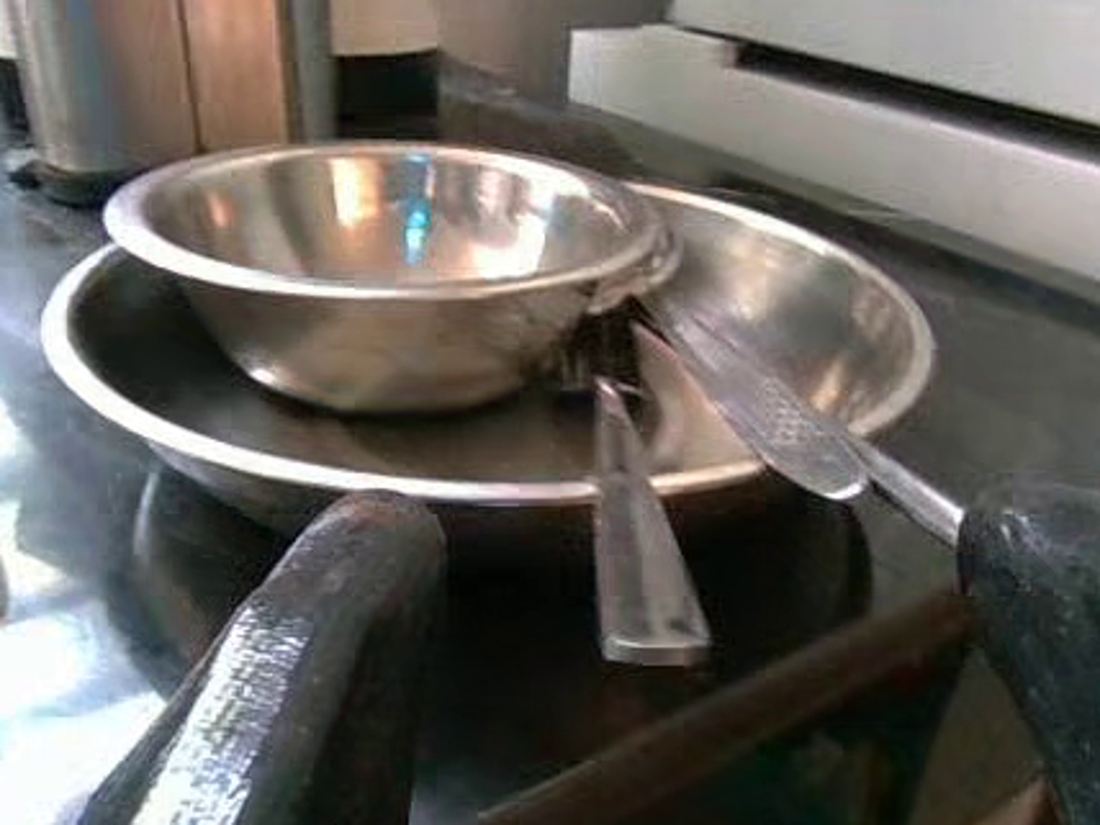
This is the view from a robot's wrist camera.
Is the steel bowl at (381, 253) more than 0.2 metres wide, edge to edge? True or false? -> False
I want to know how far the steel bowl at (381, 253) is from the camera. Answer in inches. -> 10.1 inches
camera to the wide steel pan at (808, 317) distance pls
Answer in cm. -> 24.5 centimetres
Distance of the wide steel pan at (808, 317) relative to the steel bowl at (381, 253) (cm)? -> 10.6 centimetres
